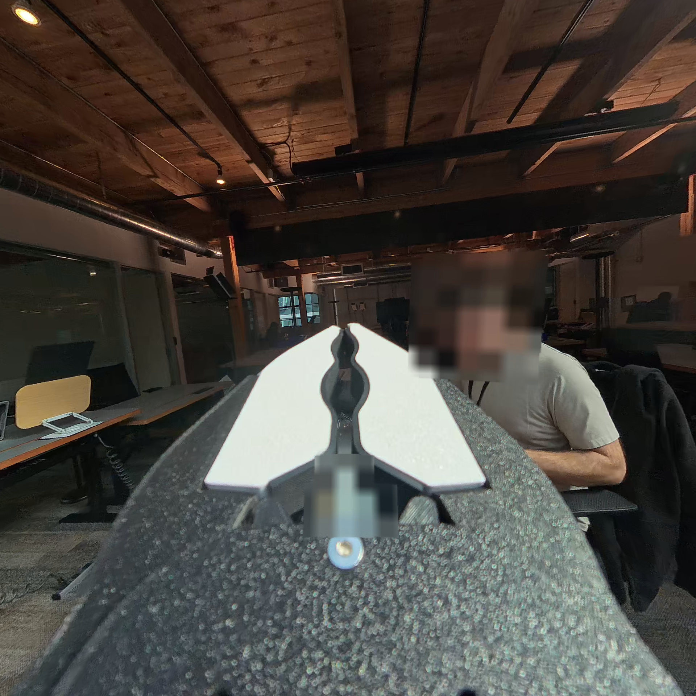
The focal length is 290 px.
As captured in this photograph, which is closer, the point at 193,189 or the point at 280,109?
the point at 280,109

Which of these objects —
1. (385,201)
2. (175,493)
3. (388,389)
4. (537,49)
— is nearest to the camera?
(175,493)

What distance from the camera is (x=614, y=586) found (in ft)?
2.62

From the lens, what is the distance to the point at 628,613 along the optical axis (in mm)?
1141

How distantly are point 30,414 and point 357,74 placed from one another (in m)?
3.53

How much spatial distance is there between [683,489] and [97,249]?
5882 mm

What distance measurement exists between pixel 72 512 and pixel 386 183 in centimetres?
543.0

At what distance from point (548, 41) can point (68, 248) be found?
222.01 inches

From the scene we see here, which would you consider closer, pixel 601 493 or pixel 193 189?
pixel 601 493

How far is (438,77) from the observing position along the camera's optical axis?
2776 mm

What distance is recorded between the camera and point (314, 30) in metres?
2.24

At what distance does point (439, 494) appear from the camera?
0.202ft

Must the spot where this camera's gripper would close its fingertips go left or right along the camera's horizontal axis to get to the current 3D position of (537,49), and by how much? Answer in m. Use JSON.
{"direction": "right", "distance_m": 1.669}

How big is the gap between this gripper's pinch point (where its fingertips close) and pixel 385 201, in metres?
5.31

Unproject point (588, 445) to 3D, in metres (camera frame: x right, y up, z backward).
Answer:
(0.649, -0.263, -0.789)

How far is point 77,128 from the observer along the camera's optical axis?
2.62 metres

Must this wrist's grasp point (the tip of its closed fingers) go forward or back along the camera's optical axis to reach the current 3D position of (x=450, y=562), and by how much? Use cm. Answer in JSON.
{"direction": "back", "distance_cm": 9.6}

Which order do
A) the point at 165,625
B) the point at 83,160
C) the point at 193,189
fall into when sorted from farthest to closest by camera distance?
1. the point at 193,189
2. the point at 83,160
3. the point at 165,625

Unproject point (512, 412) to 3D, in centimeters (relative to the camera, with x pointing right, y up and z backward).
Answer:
(51.6, -20.3, -91.5)

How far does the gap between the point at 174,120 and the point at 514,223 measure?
478.3cm

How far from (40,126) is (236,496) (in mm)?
4791

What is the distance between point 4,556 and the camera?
1.77 metres

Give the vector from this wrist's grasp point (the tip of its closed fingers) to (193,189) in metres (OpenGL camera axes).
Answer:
(-2.258, 2.307, -4.132)

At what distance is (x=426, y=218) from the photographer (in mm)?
4802

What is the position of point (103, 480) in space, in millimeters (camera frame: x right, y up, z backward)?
(-2140, -1159, -2555)

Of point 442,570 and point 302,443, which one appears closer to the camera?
point 442,570

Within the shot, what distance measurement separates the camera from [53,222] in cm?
361.4
